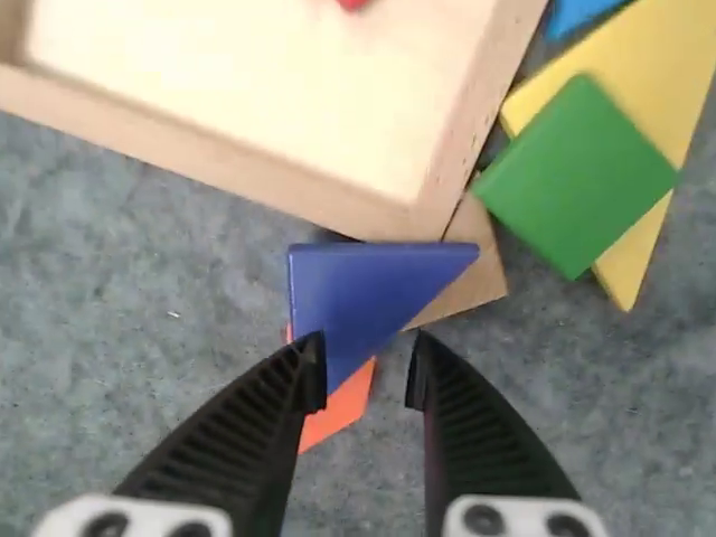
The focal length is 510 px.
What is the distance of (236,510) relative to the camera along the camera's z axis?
0.075 meters

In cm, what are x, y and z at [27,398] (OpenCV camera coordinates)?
(-9.6, 4.0, 15.1)

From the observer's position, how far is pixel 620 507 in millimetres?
166

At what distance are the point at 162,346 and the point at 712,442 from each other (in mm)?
171

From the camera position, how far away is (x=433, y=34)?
0.400ft

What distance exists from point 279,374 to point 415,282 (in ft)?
0.129

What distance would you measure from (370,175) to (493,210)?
0.032 m

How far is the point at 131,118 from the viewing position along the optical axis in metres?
0.119

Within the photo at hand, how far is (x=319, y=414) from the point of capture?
14.3 cm

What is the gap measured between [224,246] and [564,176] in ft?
0.290

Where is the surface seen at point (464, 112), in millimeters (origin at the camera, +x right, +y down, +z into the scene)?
(27, -36, 121)

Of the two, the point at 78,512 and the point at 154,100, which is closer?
the point at 78,512

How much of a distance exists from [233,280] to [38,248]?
5.2 centimetres

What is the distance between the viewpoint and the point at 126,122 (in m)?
0.120

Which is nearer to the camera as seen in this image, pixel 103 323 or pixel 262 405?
pixel 262 405

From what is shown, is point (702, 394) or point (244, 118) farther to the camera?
point (702, 394)

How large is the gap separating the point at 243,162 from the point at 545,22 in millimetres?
81

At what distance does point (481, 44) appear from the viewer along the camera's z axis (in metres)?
0.120

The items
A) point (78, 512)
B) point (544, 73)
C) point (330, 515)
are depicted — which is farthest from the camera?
point (330, 515)

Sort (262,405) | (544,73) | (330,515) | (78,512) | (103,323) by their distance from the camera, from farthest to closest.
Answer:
(330,515) → (103,323) → (544,73) → (262,405) → (78,512)

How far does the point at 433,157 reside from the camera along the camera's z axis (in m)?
0.127

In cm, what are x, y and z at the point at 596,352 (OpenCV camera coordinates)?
(7.2, 2.7, 15.1)

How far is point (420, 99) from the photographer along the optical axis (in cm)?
12.6
